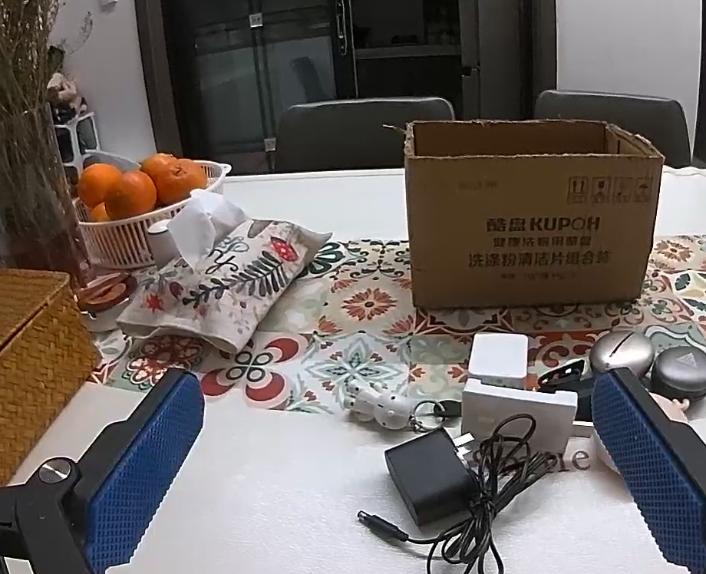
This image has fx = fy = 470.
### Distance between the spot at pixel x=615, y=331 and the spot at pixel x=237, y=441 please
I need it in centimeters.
30.7

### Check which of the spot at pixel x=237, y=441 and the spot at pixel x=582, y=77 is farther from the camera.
spot at pixel x=582, y=77

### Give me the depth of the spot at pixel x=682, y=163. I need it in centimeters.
82.8

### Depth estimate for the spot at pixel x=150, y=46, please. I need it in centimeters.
154.1

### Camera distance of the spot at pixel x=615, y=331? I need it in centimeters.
34.1

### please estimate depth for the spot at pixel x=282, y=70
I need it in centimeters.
163.6

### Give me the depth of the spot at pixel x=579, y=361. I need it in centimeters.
33.6

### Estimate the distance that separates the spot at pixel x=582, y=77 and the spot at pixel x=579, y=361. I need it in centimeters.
141.1

